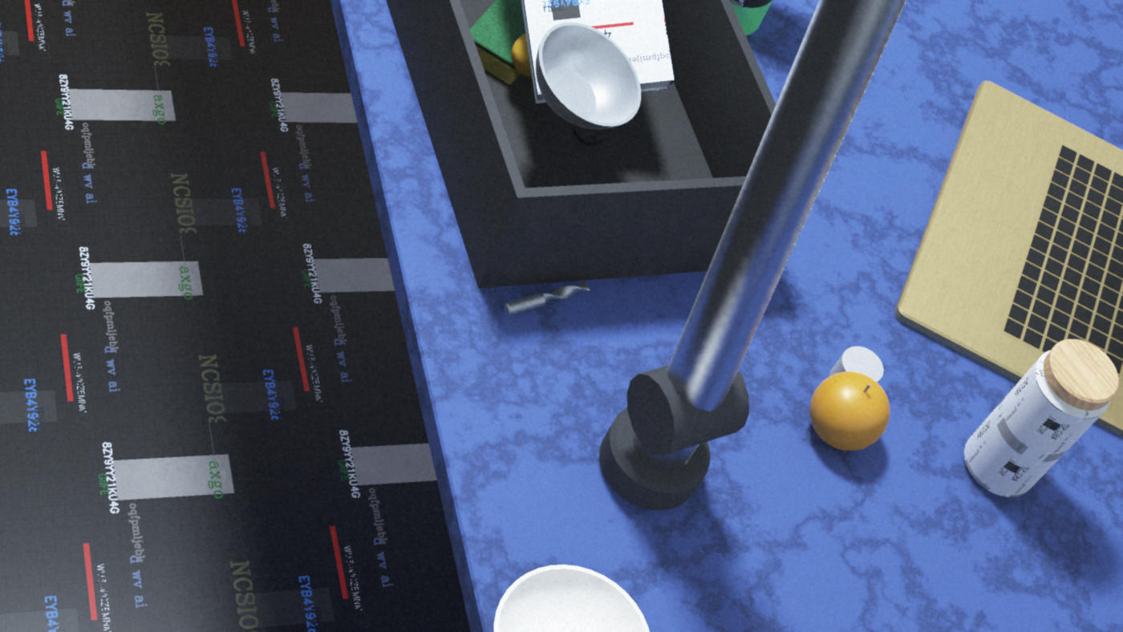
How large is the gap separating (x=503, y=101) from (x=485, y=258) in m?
0.204

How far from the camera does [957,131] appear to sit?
1.813 metres

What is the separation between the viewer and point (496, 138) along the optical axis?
4.821ft

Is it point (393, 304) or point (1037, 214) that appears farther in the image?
point (393, 304)

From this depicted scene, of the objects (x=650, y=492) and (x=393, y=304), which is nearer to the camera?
(x=650, y=492)

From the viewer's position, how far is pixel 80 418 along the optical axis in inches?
93.69

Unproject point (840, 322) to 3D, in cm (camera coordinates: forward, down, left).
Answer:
(162.6, 0.5, -24.1)

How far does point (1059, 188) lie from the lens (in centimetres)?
178.9

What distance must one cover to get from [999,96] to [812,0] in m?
0.207

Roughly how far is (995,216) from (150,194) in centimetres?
130.9

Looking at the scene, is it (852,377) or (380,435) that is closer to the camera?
(852,377)

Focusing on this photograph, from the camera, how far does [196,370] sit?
247.0 cm

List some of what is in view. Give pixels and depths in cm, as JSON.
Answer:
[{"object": "jar", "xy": [1041, 417], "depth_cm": 147.7}, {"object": "laptop", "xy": [1023, 243], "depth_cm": 173.2}]

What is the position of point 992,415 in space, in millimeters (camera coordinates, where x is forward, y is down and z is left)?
(1538, 82, -353)

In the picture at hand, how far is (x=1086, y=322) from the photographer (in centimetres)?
169.5

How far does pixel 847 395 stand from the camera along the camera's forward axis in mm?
1505

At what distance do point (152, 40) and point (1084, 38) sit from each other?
1417 mm

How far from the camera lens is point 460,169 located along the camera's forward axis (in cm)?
154.8
